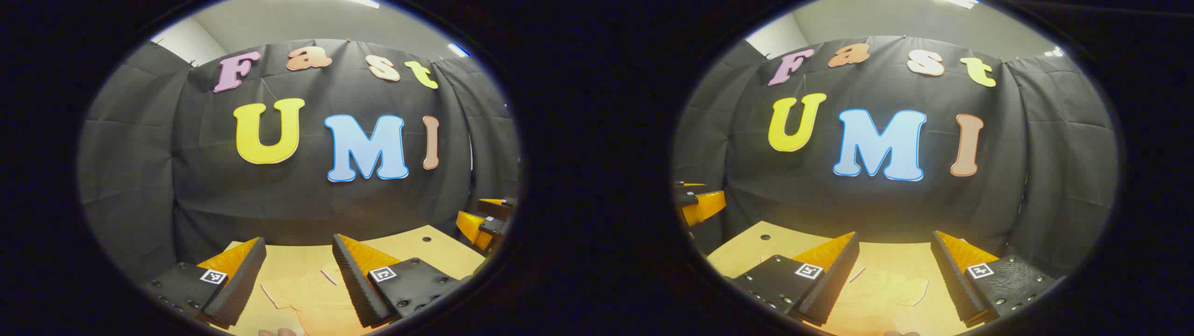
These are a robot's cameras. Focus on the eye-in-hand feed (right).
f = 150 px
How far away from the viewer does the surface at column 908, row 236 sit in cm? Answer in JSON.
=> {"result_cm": 64.8}
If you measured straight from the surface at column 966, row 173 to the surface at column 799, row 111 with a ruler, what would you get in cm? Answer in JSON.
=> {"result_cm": 85.8}
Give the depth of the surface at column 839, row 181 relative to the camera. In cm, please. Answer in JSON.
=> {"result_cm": 56.1}
